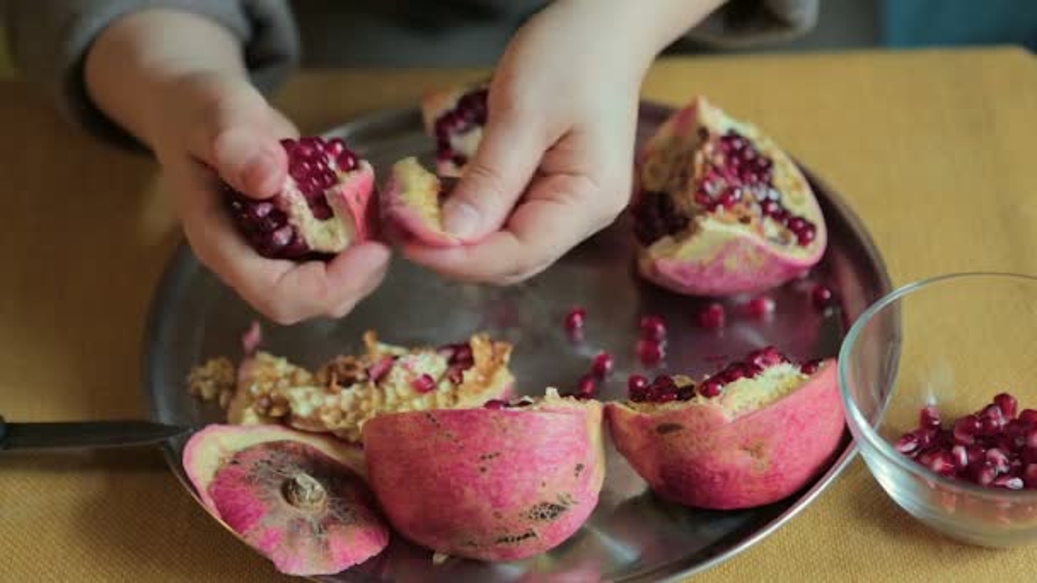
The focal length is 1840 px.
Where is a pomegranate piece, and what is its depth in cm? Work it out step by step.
Position in the image: (488, 474)
Edges: (370, 481), (604, 469)
Size in the image = √((604 - 370)² + (481 - 469)²) = 234 px
Actual size ≈ 7.5 cm
Distance = focal length × actual size / size in the image = 1840 × 7.5 / 234 = 59.0 cm
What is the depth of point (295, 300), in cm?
63.2
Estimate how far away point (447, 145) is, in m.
0.733
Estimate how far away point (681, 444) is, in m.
0.598
